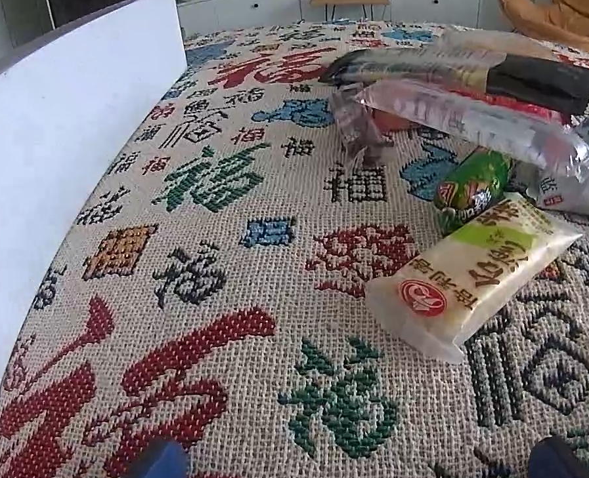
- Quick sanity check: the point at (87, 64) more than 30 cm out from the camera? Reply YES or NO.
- NO
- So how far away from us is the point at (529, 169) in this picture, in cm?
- 17.7 cm, roughly.
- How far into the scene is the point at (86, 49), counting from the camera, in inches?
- Its depth is about 8.5 in.
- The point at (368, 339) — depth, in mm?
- Maybe 130 mm.
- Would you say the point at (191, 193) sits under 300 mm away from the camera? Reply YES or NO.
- YES
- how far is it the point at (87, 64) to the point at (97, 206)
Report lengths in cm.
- Looks like 9.5 cm.
